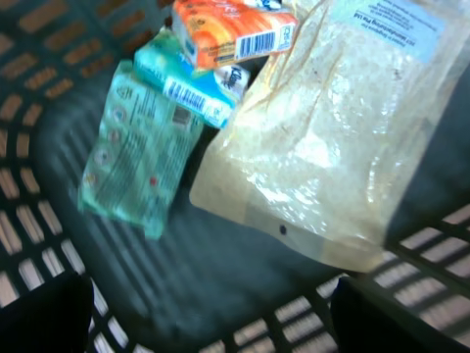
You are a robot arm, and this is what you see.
### Which way should I push the orange packet near (230, 30) to get it farther from the teal packet near (150, 130): left or right, from the camera's view? Format: JSON
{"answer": "right"}

### Counting pixel rows from the top of the image, which of the teal packet near (150, 130) or the orange packet near (230, 30) has the higher row index? Format: JSON
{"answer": "the teal packet"}

### Suppose the teal packet near (150, 130) leans over sideways onto the orange packet near (230, 30). Which side of the teal packet near (150, 130) should be propped, left or right, camera's view? Format: JSON
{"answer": "right"}

